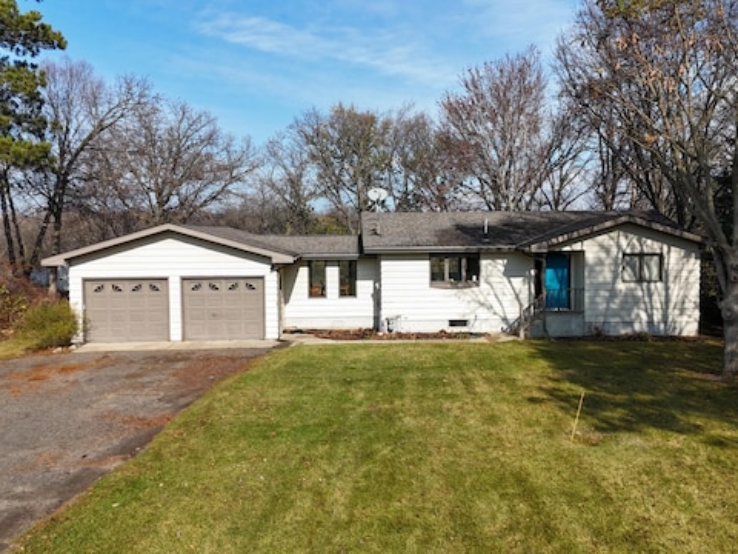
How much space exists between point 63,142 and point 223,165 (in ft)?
29.2

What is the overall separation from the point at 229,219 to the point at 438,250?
26.5m

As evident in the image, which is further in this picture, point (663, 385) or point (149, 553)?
point (663, 385)

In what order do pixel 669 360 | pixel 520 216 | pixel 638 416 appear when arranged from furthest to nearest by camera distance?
pixel 520 216 > pixel 669 360 > pixel 638 416

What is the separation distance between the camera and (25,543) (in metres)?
4.76

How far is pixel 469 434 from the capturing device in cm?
724

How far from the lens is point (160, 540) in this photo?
476 cm

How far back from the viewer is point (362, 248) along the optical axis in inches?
667

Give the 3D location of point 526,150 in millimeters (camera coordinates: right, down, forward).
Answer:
(8336, -6697, 26657)

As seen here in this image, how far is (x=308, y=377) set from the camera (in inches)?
422

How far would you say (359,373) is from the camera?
11.0 m

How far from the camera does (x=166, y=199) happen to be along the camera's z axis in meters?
31.9

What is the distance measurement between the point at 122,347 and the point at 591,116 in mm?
14733

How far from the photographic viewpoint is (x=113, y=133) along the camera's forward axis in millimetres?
28263

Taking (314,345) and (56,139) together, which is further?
(56,139)

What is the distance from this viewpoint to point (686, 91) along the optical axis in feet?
32.7

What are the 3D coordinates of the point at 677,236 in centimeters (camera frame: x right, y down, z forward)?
(935, -123, 1512)

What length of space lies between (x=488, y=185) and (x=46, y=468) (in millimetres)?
25762

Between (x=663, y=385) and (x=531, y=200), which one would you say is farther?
(x=531, y=200)

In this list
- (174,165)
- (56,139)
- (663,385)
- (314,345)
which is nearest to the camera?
(663,385)

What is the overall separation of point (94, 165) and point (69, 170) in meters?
1.77

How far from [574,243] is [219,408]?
37.4 ft

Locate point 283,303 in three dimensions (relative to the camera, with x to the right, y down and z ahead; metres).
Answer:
(-2.87, 0.91, 17.43)
